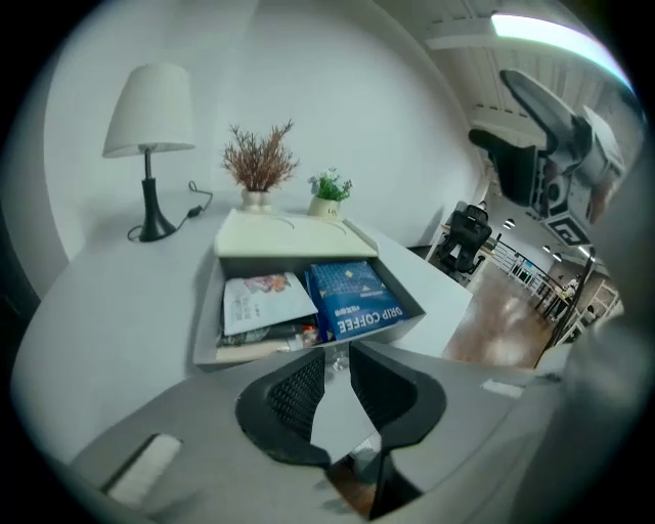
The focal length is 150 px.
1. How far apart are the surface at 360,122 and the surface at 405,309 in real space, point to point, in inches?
around 58.8 inches
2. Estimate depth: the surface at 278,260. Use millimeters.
around 192 millimeters
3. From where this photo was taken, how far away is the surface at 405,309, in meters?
around 0.191 meters
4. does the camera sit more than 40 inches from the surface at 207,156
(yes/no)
no
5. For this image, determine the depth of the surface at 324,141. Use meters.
around 1.002 meters
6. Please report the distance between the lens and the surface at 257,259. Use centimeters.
around 17.9 centimeters
